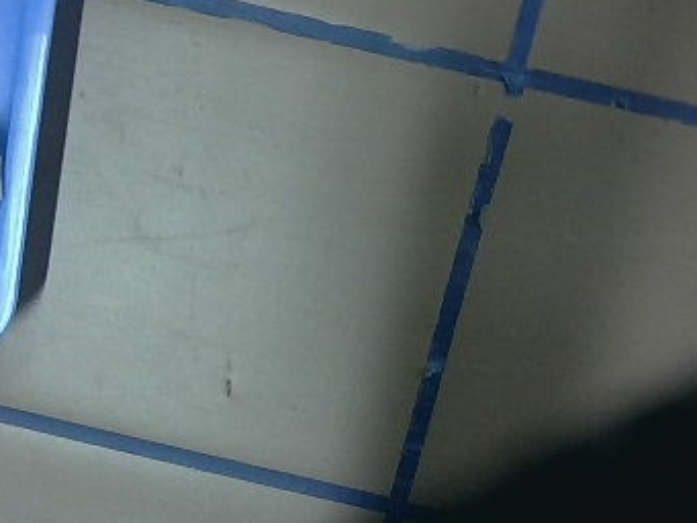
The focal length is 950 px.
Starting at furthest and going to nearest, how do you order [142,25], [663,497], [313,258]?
[663,497], [313,258], [142,25]

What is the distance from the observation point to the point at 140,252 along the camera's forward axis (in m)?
0.49

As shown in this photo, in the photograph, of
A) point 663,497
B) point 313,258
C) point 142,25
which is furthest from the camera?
point 663,497

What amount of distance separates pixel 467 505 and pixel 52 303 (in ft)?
0.81

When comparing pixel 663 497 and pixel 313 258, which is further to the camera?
pixel 663 497

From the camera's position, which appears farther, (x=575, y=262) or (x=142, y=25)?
(x=575, y=262)

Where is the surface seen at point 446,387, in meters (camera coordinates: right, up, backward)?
(0.051, -0.065, -0.507)

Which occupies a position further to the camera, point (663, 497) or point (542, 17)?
point (663, 497)

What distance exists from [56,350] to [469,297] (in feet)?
0.72

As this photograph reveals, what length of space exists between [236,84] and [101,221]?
0.329 ft

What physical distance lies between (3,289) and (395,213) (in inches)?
7.89

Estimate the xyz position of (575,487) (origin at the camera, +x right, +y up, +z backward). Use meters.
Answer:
(0.119, -0.119, -0.522)

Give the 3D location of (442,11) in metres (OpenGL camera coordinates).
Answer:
(0.046, 0.122, -0.461)

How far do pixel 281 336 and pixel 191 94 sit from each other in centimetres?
13.4

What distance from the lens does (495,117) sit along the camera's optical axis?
474mm

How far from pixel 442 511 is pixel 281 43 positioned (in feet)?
0.86

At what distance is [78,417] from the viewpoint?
508 millimetres

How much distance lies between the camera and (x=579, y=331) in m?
0.50

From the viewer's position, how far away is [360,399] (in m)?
0.51

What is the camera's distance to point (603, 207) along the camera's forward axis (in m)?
0.49

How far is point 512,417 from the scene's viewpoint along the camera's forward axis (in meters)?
0.51

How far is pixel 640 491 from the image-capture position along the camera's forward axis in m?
0.52

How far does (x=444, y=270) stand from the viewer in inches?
19.39
